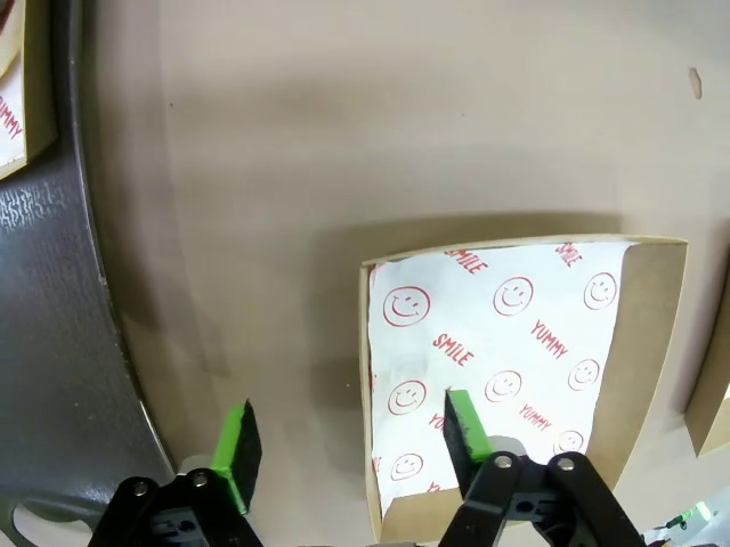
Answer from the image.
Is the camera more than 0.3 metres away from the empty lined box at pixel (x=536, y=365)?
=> No
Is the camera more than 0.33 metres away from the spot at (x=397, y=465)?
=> No
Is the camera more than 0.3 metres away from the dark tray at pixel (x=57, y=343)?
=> No
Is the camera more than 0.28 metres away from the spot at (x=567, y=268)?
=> No
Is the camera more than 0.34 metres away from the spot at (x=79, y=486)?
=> No
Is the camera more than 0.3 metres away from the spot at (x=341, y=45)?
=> No
